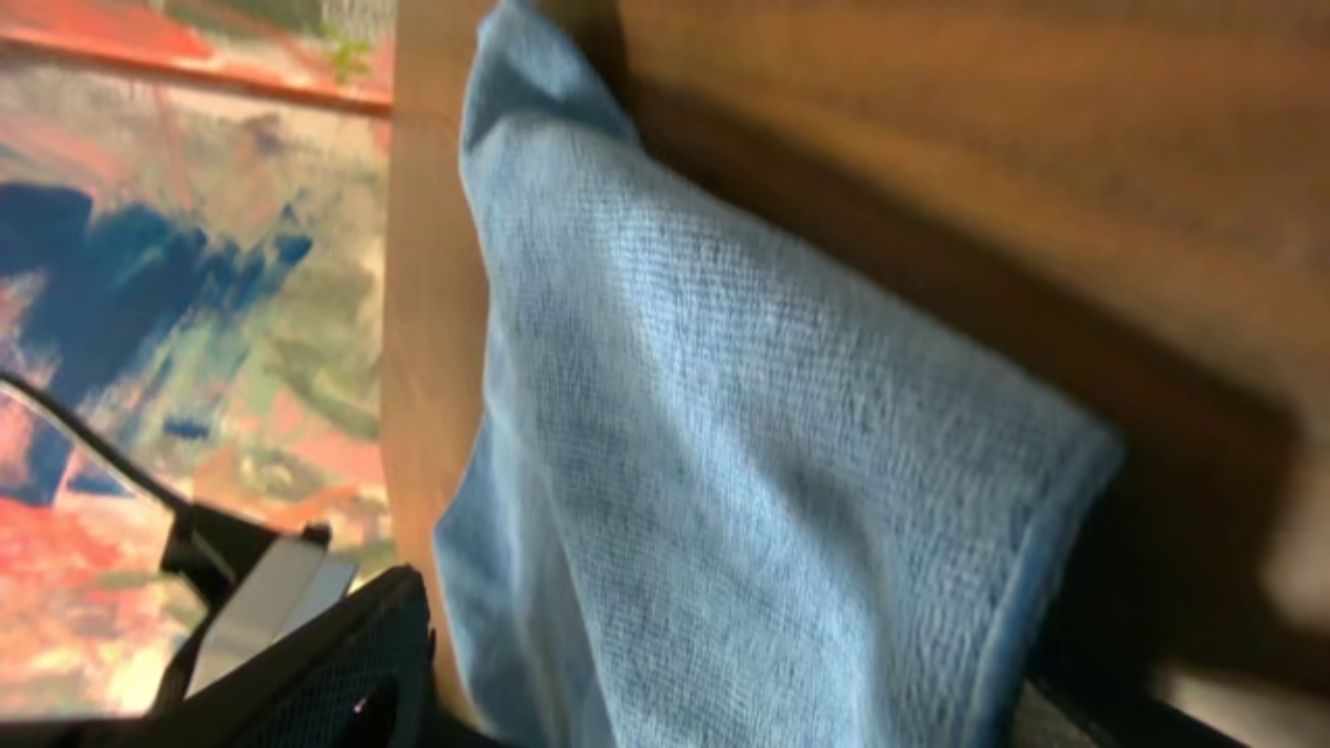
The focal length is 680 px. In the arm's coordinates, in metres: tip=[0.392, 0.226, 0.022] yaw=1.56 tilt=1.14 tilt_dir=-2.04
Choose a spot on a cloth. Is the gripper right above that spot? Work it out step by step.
Cloth: pixel (755, 532)
Going straight down, the gripper lands at: (789, 593)
Gap right in the picture ≈ -0.006 m
Gap up in the picture ≈ 0.009 m
Picture right, in the arm's axes = (cos(yaw), sin(yaw)) = (cos(1.56), sin(1.56)) = (0.011, 1.000)
Picture up, in the arm's axes = (-sin(yaw), cos(yaw)) = (-1.000, 0.011)
Move = gap right · picture right + gap up · picture up = -0.006 · (0.011, 1.000) + 0.009 · (-1.000, 0.011) = (-0.009, -0.006) m
Goal = tip + move = (0.392, 0.226) + (-0.009, -0.006) = (0.383, 0.220) m
Distance to move = √((-0.009)² + (-0.006)²) = 0.011 m
Lined up (within 0.02 m)? 0.011 < 0.02, so yes
